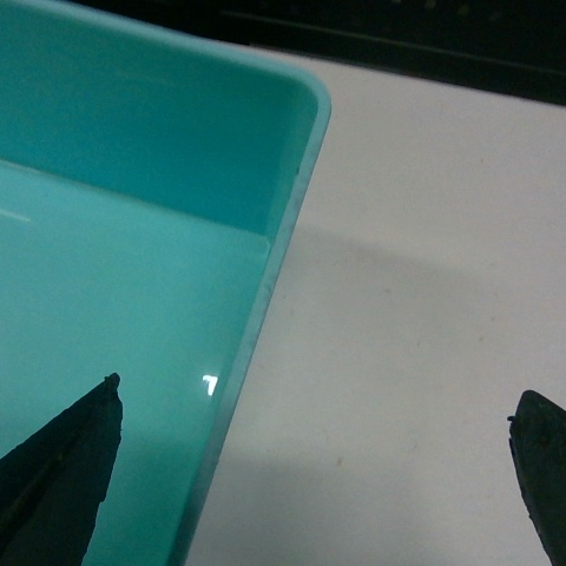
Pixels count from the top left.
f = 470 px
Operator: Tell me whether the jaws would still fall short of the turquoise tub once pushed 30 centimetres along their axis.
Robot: no
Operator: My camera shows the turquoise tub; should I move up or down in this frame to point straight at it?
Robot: up
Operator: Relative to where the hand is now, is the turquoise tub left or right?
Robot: left
